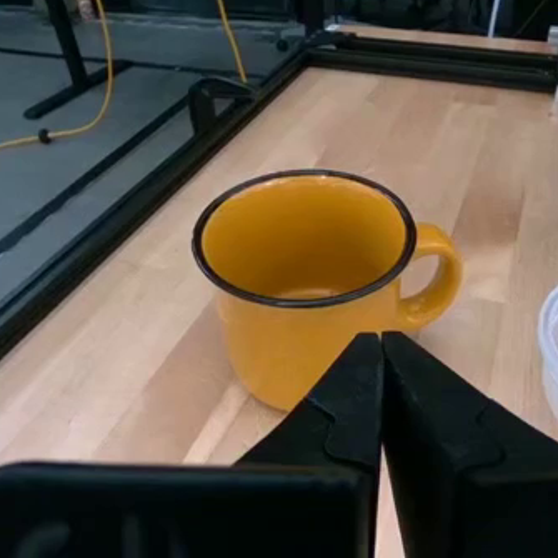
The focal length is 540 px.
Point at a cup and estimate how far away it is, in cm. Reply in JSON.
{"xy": [310, 239], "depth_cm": 32.4}
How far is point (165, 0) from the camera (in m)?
3.374
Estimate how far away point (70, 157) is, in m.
2.274
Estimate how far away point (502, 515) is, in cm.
4.2
